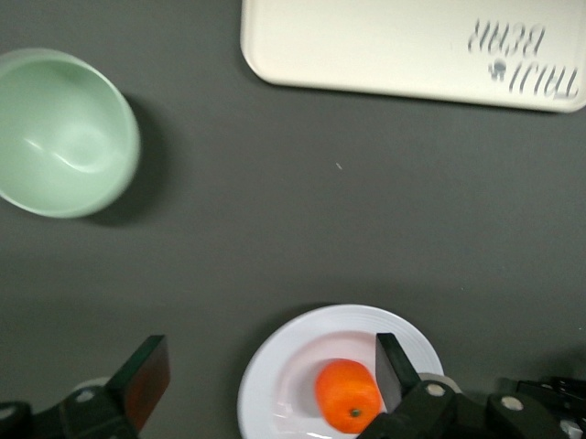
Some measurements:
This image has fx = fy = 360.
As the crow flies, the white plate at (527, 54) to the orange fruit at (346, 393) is 40 centimetres.
